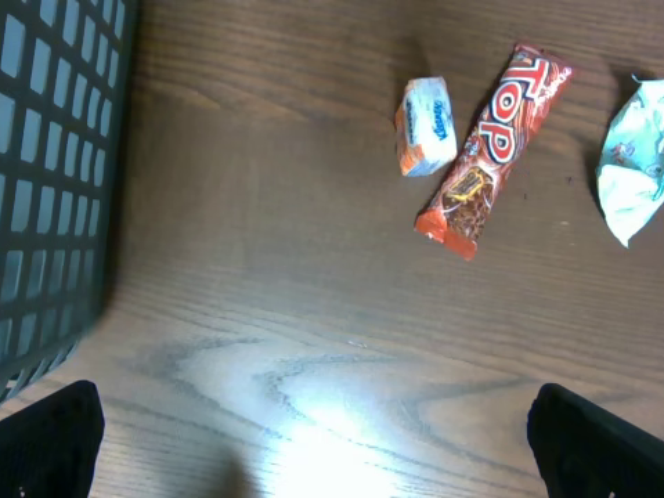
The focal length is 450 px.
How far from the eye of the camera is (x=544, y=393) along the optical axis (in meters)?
0.093

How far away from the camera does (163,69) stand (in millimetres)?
365

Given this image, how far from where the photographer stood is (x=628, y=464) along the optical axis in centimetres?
6.8

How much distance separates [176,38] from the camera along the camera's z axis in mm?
366

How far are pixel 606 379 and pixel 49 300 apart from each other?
40.9 cm

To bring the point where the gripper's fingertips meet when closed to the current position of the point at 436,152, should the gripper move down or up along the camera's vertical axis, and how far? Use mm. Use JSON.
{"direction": "up", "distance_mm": 96}

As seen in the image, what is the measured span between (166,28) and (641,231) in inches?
16.52

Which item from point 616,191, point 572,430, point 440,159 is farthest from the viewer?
point 616,191

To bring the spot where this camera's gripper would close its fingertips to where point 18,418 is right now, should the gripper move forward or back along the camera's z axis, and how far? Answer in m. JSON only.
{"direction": "back", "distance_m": 0.020}

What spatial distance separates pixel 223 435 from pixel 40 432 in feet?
1.016

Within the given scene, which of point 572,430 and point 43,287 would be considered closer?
point 572,430

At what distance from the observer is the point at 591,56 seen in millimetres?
369

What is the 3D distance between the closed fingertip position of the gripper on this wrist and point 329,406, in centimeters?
28.3

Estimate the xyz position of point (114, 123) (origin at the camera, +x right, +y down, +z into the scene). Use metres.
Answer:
(-0.164, -0.094, 0.329)

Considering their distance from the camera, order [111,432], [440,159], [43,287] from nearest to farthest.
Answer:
1. [43,287]
2. [440,159]
3. [111,432]

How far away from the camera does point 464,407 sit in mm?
363

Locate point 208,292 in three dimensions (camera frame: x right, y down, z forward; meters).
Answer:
(-0.101, 0.036, 0.363)

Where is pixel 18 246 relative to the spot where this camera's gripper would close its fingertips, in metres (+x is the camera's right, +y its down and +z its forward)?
(-0.156, -0.035, 0.127)

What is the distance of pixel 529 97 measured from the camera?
34.8cm

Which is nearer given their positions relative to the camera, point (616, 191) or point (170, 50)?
point (616, 191)

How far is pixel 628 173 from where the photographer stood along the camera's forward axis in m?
0.318

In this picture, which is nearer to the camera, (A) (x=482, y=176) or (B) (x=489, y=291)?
(A) (x=482, y=176)

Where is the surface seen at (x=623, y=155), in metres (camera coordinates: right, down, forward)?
(0.217, -0.070, 0.342)

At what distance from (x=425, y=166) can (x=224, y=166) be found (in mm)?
160

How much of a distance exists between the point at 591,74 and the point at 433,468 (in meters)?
0.342

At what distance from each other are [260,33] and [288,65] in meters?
0.035

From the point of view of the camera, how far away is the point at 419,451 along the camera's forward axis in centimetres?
36.2
